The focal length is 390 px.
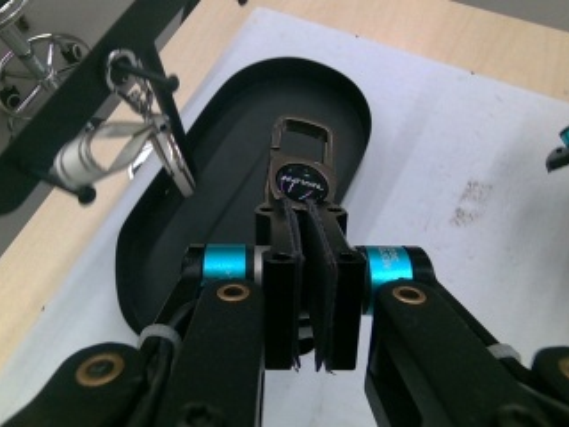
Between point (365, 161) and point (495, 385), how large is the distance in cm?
33.0

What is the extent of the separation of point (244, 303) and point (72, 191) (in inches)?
4.54

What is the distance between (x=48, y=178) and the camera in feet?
0.532

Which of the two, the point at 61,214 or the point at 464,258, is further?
the point at 61,214

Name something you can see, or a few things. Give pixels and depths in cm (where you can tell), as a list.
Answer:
- black keychain (301, 178)
- black oval tray (239, 114): 39.2 cm
- black bar (61, 134): 17.8 cm
- silver key ring (141, 141)

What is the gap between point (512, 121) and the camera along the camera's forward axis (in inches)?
15.22

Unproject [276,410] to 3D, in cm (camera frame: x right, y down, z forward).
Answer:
(-0.6, 14.8, 28.9)

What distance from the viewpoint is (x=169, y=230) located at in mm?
343

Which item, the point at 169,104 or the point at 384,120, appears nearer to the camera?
the point at 169,104

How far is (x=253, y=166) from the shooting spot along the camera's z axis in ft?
1.209

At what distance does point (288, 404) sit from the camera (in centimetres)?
29.1

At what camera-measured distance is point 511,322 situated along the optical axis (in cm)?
31.4

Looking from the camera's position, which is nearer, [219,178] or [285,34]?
[219,178]

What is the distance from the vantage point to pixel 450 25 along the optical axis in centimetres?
46.3

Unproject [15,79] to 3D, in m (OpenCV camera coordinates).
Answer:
(-0.870, -0.434, 1.184)

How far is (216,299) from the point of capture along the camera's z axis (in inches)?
2.73

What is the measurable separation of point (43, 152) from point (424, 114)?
339 millimetres

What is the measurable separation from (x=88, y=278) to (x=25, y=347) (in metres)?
0.073
